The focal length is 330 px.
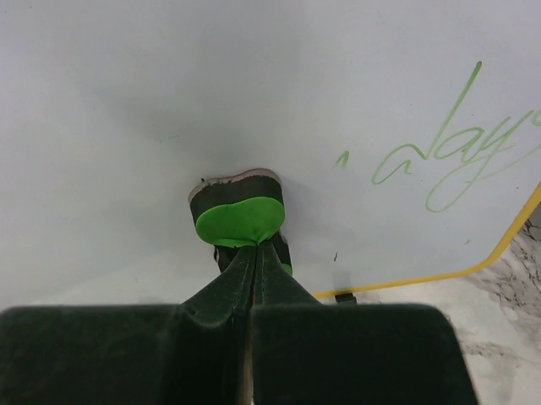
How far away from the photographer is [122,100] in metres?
0.113

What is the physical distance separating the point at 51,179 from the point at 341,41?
0.412 ft

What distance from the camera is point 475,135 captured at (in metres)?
0.142

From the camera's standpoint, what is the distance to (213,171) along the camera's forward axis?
0.142m

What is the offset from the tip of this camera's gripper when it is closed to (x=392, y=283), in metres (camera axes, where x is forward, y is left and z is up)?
(0.100, -0.096, -0.040)

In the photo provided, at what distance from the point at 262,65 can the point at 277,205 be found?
5.6 cm

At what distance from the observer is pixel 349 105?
0.122m

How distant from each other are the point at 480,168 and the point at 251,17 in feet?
0.423

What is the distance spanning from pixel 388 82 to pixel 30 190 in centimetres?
15.1

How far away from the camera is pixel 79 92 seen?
0.109 metres

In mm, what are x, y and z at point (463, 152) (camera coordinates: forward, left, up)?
(149, -86, 24)

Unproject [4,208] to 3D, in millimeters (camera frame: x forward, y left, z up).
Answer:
(147, 120, -2)

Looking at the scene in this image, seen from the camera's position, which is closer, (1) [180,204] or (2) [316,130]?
(2) [316,130]

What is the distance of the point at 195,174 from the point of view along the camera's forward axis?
0.142 metres

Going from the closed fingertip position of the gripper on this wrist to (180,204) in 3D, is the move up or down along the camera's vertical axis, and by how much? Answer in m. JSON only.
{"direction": "up", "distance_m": 0.019}

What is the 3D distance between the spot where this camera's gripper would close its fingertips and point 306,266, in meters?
0.074

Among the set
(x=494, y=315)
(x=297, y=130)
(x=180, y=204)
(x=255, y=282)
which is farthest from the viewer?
(x=494, y=315)

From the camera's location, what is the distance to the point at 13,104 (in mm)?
109

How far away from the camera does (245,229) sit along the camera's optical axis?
0.140 metres

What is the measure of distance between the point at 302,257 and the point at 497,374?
0.190 meters

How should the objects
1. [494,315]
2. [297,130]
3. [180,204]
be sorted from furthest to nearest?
[494,315] > [180,204] > [297,130]

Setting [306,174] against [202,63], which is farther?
[306,174]

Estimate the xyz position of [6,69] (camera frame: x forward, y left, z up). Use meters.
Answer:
(0.100, 0.081, 0.041)

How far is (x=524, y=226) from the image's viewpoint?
0.797ft

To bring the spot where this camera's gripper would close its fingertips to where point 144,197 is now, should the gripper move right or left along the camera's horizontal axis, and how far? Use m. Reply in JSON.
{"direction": "left", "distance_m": 0.052}
